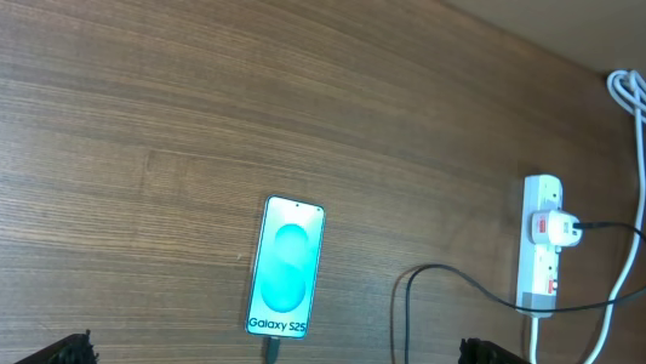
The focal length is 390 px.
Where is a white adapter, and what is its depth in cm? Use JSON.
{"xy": [549, 234], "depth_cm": 52.9}
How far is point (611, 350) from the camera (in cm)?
65.3
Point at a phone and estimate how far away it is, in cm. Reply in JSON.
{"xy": [293, 219], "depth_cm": 42.5}
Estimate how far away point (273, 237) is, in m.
0.42
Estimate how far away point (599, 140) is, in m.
0.67
